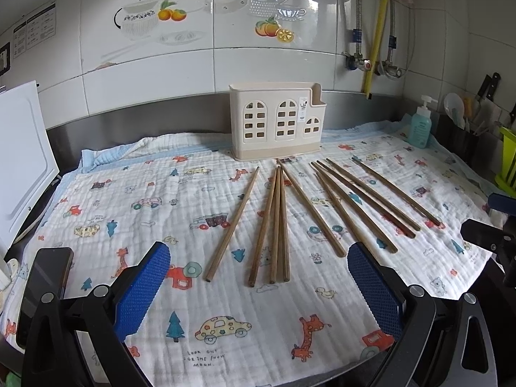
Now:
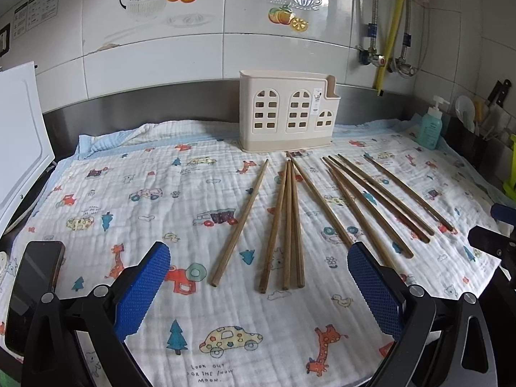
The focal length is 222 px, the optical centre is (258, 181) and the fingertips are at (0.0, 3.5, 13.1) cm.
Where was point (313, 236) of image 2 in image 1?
[299, 236]
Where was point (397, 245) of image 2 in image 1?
[381, 242]
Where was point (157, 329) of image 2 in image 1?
[158, 320]
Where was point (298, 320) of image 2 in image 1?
[284, 310]
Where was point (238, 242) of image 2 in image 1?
[230, 243]
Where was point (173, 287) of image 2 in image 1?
[172, 283]
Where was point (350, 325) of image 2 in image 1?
[334, 315]
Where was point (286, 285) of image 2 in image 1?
[273, 279]
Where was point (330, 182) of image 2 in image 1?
[317, 185]
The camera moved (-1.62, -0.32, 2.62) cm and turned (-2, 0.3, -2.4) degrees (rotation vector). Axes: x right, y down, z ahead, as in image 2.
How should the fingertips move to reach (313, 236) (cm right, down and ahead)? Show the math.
In image 1: (299, 236)
Lens distortion: small
With the camera's turn undone = (299, 236) rotated by (2, -0.3, 2.4) degrees = (295, 229)
Disparity in x = 295 - 313 = -18 px
Pixels from centre = 295 - 258 = 37 px
Depth = (focal length * move right - pixels from centre * move ahead) / disparity = (222 * (-1.62) - 37 * 2.62) / (-18) = (-359.64 - 96.94) / (-18) = -456.58 / (-18) = 25.4 cm
Right of the camera ~ 6.5 cm
Down from the camera ~ 6.6 cm
From the fingertips = (right, down, depth) - fingertips = (6.5, 6.6, 25.4) - (0.0, 3.5, 13.1) = (6.5, 3.1, 12.3) cm
Between the fingers? no
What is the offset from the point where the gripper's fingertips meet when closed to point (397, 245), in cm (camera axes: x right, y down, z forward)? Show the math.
In image 1: (381, 242)
Lens distortion: too large to triangulate
Depth by eye ~ 23.0 cm
Right of the camera ~ 17.3 cm
Down from the camera ~ 8.1 cm
From the fingertips = (right, down, depth) - fingertips = (17.3, 8.1, 23.0) - (0.0, 3.5, 13.1) = (17.3, 4.6, 9.9) cm
Between the fingers? no
